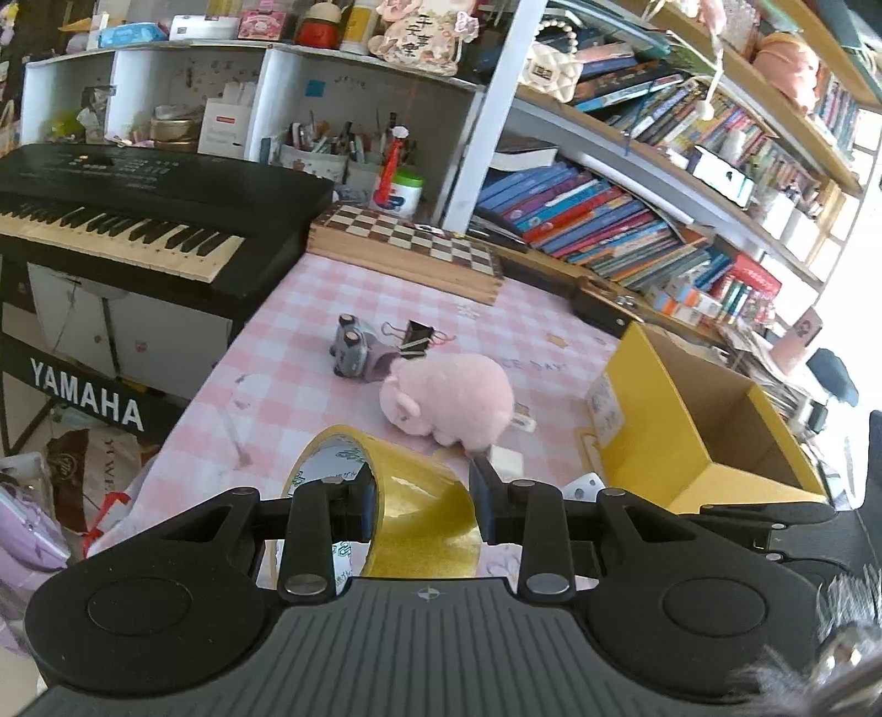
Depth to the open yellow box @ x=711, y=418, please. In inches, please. Approx. 18.3 inches.
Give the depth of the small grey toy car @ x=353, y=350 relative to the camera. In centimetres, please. Approx. 36.1 centimetres.
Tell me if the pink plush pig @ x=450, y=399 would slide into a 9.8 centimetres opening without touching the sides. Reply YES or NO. YES.
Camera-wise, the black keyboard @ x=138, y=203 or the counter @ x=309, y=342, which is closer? The counter.
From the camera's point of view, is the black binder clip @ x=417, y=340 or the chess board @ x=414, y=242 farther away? The chess board.
